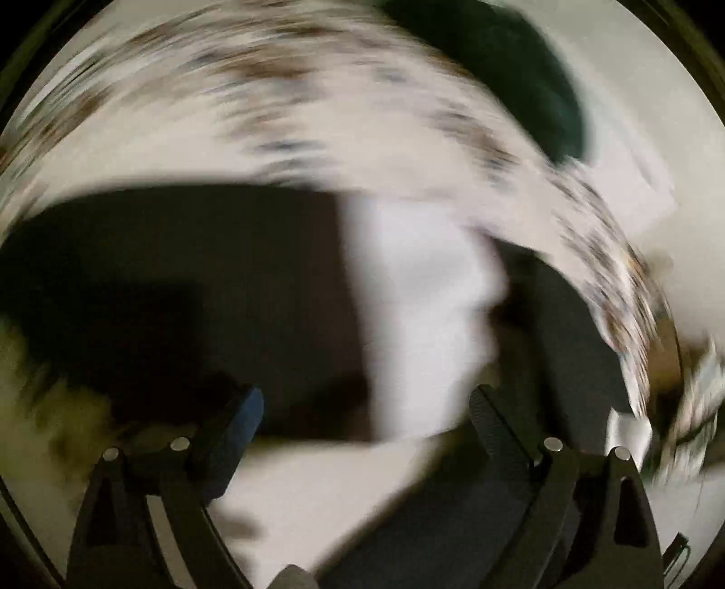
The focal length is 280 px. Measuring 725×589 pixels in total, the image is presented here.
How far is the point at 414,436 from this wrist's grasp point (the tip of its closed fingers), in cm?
11.3

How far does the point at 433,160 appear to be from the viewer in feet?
1.171

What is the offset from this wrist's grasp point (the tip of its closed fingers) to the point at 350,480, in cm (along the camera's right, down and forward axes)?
(-1.6, 9.8, 5.5)

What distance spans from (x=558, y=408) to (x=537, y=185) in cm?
51.3

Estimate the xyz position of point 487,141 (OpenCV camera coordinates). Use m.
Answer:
(0.253, -0.365, 0.480)

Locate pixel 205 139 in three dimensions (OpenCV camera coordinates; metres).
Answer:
(-0.179, -0.183, 0.216)

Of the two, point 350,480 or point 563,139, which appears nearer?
point 350,480

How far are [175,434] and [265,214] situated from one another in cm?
18.5

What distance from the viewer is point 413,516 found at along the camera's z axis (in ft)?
0.623

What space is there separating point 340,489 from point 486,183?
1.538 ft

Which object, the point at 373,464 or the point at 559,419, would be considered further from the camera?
the point at 559,419

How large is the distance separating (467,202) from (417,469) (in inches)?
13.35

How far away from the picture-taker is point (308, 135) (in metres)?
0.273

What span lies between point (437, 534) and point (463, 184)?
444 millimetres

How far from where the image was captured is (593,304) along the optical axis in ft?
1.540

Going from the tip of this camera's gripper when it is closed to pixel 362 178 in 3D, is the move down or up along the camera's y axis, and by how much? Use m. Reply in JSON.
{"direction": "up", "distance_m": 0.180}

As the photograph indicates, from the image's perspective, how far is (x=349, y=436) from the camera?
0.188 metres

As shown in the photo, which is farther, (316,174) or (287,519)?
(316,174)

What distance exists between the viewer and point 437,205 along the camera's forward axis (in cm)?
32.2

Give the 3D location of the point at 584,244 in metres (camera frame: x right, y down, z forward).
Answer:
(0.577, -0.177, 0.568)

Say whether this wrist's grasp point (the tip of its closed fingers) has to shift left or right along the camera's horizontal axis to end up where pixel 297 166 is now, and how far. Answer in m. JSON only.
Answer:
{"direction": "left", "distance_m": 0.075}

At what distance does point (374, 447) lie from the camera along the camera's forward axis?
20.1 centimetres

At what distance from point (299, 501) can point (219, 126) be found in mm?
378

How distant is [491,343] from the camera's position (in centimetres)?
27.5

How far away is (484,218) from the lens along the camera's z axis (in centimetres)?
36.0

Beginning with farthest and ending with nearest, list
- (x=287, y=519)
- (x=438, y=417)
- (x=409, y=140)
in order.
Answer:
(x=409, y=140)
(x=438, y=417)
(x=287, y=519)

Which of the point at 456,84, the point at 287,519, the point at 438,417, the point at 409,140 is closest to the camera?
the point at 287,519
